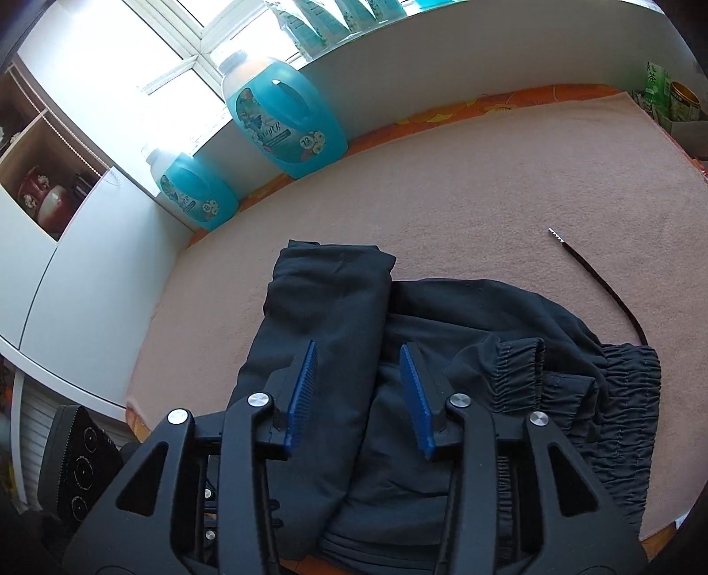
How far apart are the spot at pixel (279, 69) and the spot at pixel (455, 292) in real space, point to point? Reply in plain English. From the spot at pixel (279, 69) to the spot at pixel (455, 292) it is 45.3 cm.
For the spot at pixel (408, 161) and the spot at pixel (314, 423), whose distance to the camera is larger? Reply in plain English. Of the spot at pixel (408, 161) and the spot at pixel (314, 423), the camera is farther from the spot at pixel (408, 161).
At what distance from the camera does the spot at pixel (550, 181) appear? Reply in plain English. Measured from the camera, the spot at pixel (550, 181) is 22.3 cm away.
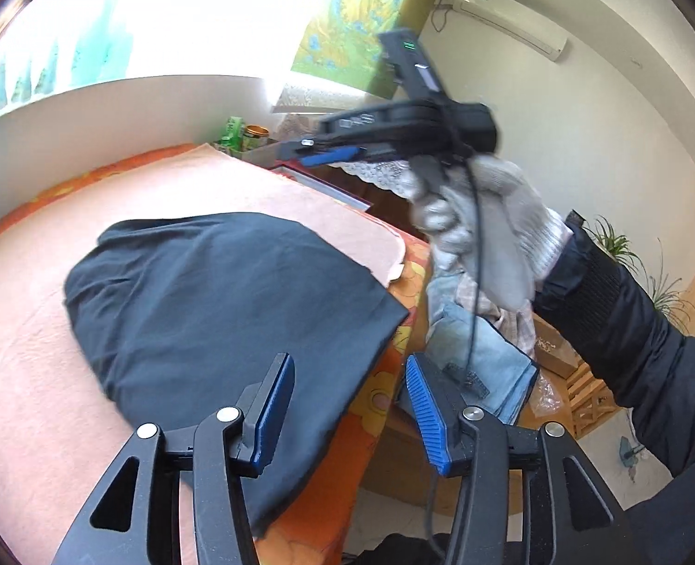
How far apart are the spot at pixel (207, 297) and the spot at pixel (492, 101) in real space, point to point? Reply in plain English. From the spot at pixel (207, 297) to the spot at pixel (492, 101) it is 212.0 cm.
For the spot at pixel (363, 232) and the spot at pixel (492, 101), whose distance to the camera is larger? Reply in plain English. Of the spot at pixel (363, 232) and the spot at pixel (492, 101), the camera is farther from the spot at pixel (492, 101).
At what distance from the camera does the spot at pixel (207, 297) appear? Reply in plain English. Measured from the camera, the spot at pixel (207, 297) is 23.5 cm away.
